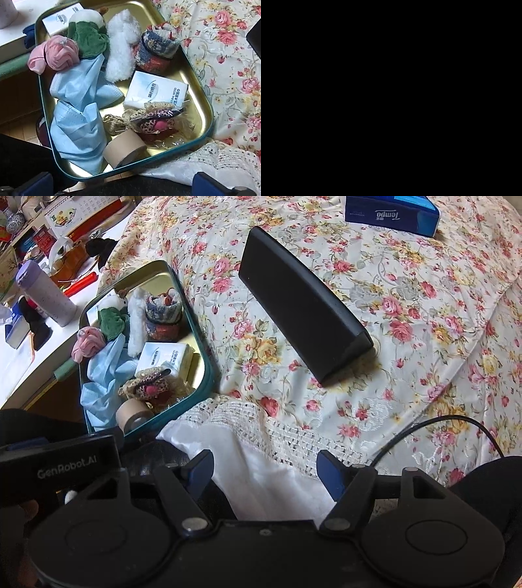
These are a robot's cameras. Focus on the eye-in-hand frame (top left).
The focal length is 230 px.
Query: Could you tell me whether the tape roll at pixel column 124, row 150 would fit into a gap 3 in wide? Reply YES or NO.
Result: YES
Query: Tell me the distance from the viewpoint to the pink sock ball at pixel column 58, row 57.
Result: 10.6 in
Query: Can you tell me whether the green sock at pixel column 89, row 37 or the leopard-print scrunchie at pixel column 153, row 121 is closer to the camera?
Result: the leopard-print scrunchie
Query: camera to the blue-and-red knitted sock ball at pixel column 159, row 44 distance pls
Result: 10.8 in
